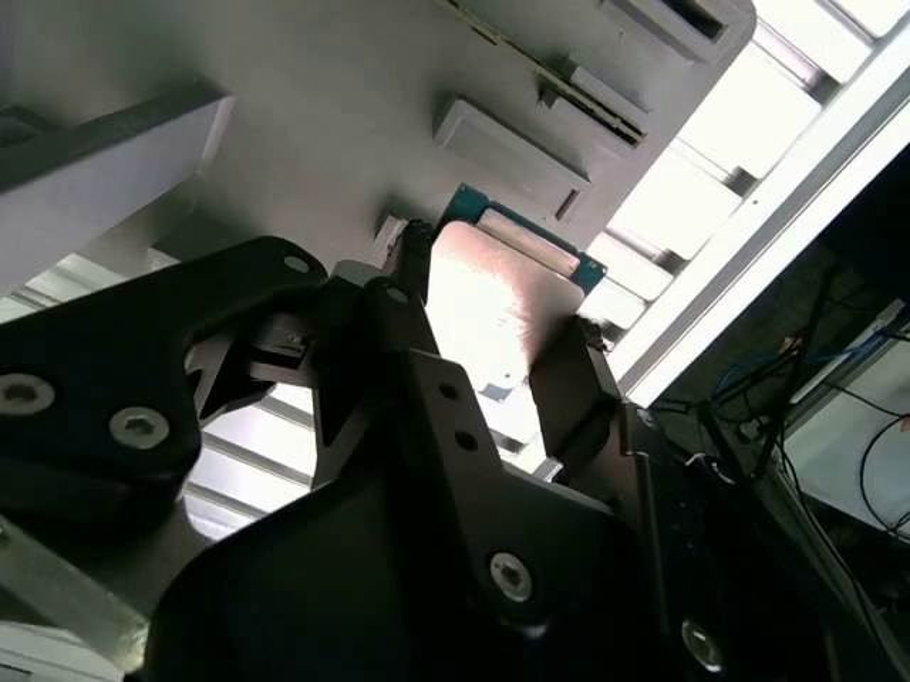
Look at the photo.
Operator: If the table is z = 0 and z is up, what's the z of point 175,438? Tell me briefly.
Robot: Its height is 0.164 meters.
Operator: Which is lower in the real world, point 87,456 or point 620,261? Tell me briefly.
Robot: It's point 620,261.
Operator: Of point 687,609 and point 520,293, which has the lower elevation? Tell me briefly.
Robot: Point 520,293 is lower.
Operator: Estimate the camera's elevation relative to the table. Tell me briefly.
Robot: The camera is at 0.212 meters.
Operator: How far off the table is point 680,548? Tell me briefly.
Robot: It's 0.162 meters up.
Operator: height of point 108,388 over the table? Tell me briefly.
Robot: Its height is 0.160 meters.
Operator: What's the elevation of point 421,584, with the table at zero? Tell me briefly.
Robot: It's 0.173 meters up.
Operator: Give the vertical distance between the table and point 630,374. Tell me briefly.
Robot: Its height is 0.000 meters.
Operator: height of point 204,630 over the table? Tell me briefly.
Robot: Its height is 0.184 meters.
